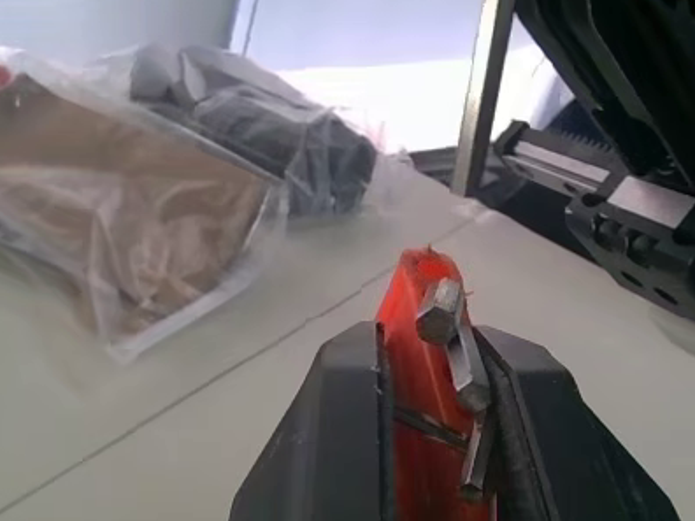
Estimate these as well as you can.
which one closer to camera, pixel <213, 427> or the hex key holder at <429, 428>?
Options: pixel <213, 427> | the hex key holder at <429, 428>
the hex key holder at <429, 428>

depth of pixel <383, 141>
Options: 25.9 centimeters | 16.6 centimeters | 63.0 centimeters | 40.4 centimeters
63.0 centimeters

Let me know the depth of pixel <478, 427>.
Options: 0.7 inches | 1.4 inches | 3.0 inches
3.0 inches

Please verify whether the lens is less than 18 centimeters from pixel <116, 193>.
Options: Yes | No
No

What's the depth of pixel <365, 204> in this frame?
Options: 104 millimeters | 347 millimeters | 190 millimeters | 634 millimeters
634 millimeters

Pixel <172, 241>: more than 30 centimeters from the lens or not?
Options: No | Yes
Yes

